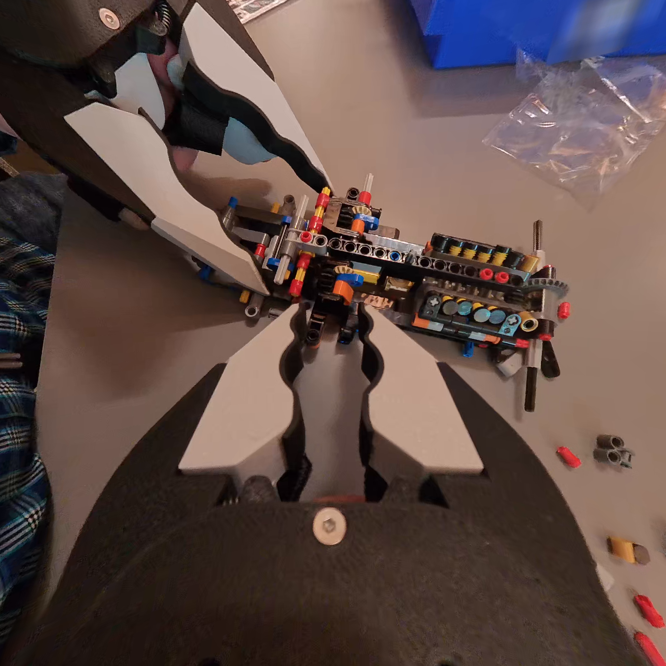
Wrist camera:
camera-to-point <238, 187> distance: 202 millimetres
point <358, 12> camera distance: 273 millimetres
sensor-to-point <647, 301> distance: 180 millimetres
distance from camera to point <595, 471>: 147 millimetres
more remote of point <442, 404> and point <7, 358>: point <7, 358>
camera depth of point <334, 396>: 157 millimetres
